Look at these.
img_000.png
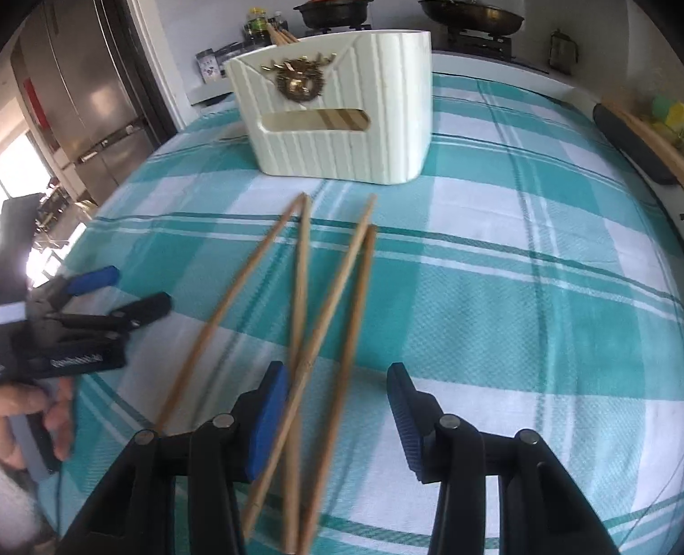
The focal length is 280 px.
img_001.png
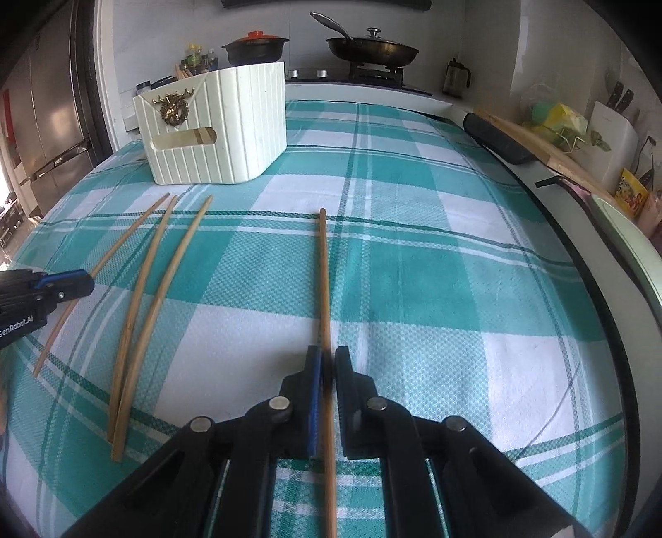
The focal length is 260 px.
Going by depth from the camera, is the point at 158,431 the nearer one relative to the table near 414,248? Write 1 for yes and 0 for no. 1
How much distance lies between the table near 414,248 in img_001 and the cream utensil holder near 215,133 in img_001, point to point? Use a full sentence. Taking depth into account, the table near 414,248 in img_001 and the cream utensil holder near 215,133 in img_001 are 0.21 meters apart.
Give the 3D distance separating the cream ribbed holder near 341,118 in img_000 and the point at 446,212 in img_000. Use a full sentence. The segment joining the cream ribbed holder near 341,118 in img_000 and the point at 446,212 in img_000 has a length of 0.10 meters.
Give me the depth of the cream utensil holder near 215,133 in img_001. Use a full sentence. The estimated depth of the cream utensil holder near 215,133 in img_001 from the camera is 0.20 meters.
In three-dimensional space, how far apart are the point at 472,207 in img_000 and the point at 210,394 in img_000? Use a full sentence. As the crow flies, the point at 472,207 in img_000 to the point at 210,394 in img_000 is 0.22 meters.
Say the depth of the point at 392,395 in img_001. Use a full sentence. The picture puts the point at 392,395 in img_001 at a depth of 0.11 meters.
